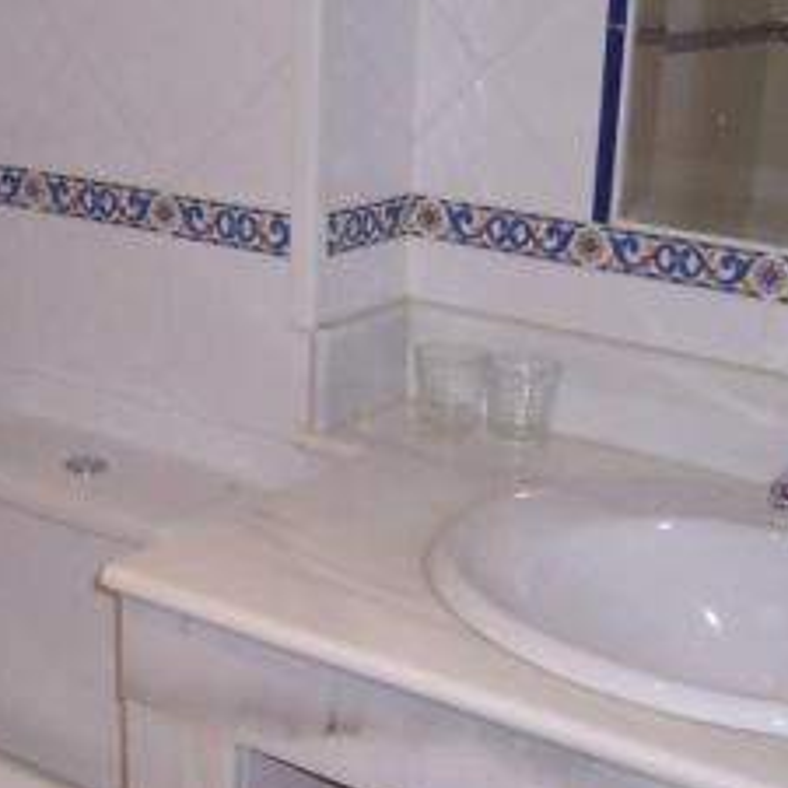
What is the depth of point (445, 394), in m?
1.782
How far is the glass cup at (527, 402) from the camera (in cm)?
174.5
